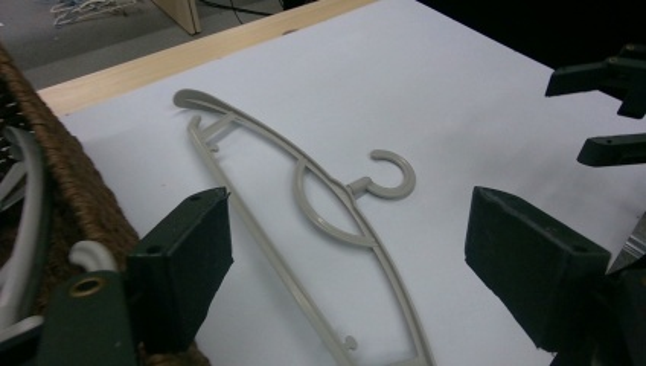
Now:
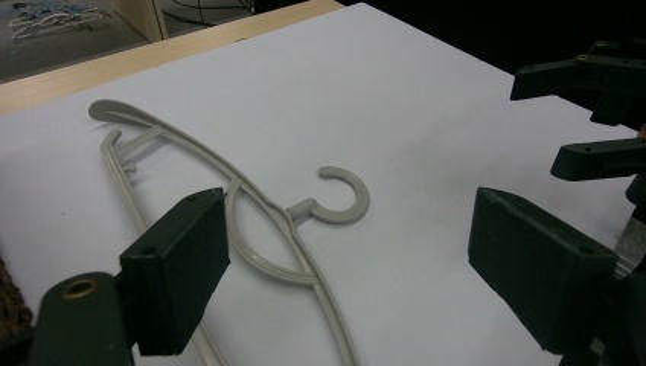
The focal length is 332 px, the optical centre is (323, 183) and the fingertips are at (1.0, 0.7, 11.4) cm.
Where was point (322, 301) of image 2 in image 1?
[382, 261]
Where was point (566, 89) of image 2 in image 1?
[596, 87]
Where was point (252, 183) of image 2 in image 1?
[316, 163]
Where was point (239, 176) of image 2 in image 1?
[305, 156]
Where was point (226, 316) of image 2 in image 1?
[304, 269]
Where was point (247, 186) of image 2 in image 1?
[312, 165]
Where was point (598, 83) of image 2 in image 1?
[625, 82]
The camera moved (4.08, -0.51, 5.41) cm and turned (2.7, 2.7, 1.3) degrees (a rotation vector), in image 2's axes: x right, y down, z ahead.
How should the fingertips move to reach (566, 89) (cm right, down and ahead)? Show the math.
In image 1: (596, 87)
Lens distortion: small
With the camera's turn undone = (596, 87) rotated by (-2.7, -2.7, -1.3) degrees = (566, 101)
Disparity in y = 101 − 89 = 12 px
Pixels from centre = 101 − 183 = -82 px
Depth = (focal length × move down − pixels from centre × move ahead) ÷ disparity = (332 × (-0.51) − (-82) × 5.41) ÷ 12 = (-169.32 − (-443.62)) ÷ 12 = 274.3 ÷ 12 = 22.9 cm
Right of the camera ≈ 17.0 cm
Down from the camera ≈ -6.6 cm
From the fingertips = (right, down, depth) − fingertips = (17.0, -6.6, 22.9) − (1.0, 0.7, 11.4) = (16.0, -7.3, 11.5) cm
Would the fingertips close on that exact spot? no
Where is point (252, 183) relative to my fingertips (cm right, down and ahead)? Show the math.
In image 1: (316, 163)
Lens distortion: small
With the camera's turn undone = (316, 163) rotated by (-2.7, -2.7, -1.3) degrees = (300, 179)
Disparity in x = 300 − 252 = 48 px
Pixels from centre = 300 − 323 = -23 px
Depth = (focal length × move right − pixels from centre × move ahead) ÷ disparity = (332 × 4.08 − (-23) × 5.41) ÷ 48 = (1354.56 − (-124.43)) ÷ 48 = 1478.99 ÷ 48 = 30.8 cm
Right of the camera = (x − centre x) × depth ÷ focal length = (252 − 323) × 30.8 ÷ 332 = -6.6 cm
Down from the camera = (y − centre y) × depth ÷ focal length = (183 − 183) × 30.8 ÷ 332 = 0.0 cm
From the fingertips = (right, down, depth) − fingertips = (-6.6, 0.0, 30.8) − (1.0, 0.7, 11.4) = (-7.6, -0.7, 19.4) cm
Would the fingertips close on that exact spot? no
